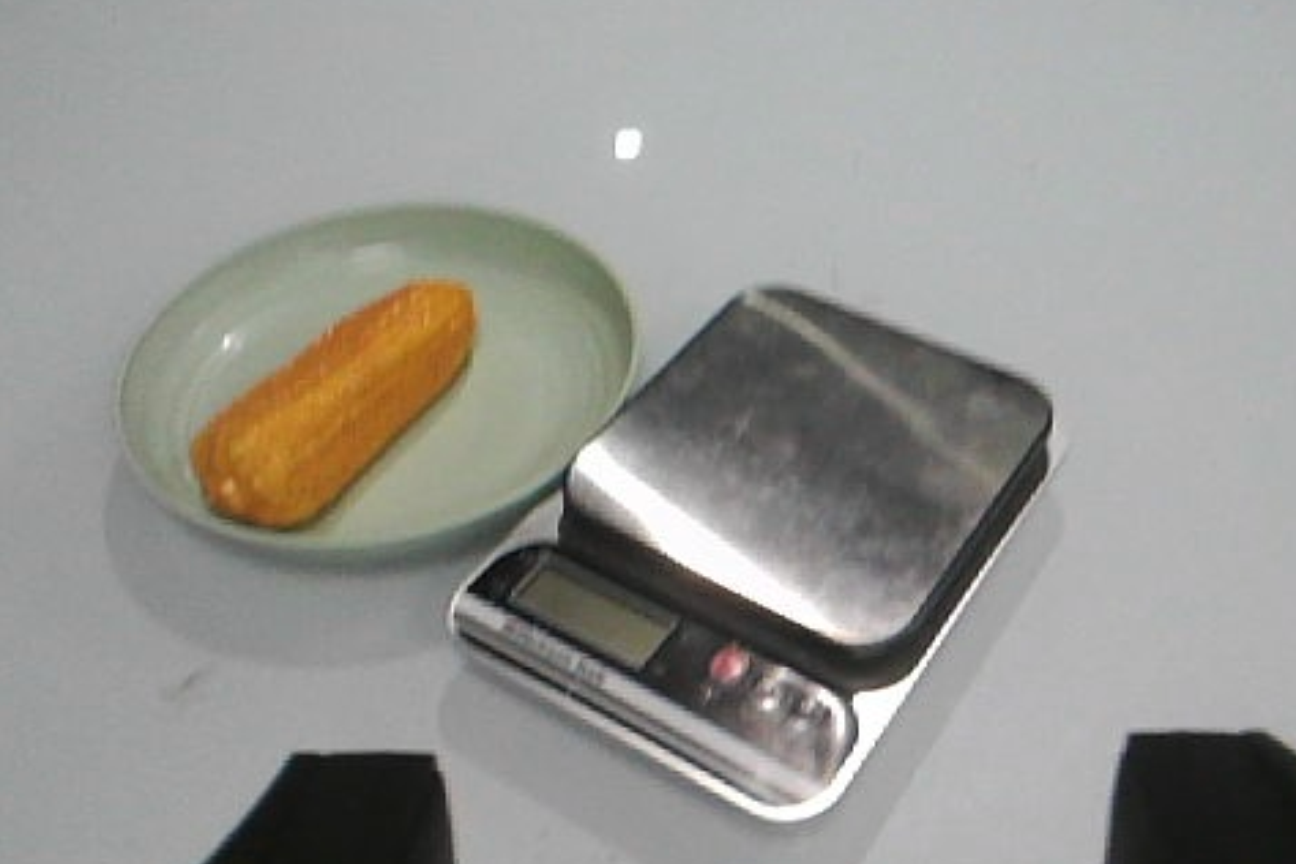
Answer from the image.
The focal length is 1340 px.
[request] Find the true width of the corn.
[reply] 4.6 cm.
[request] How much does the corn measure along its longest side?
[reply] 13.0 cm.
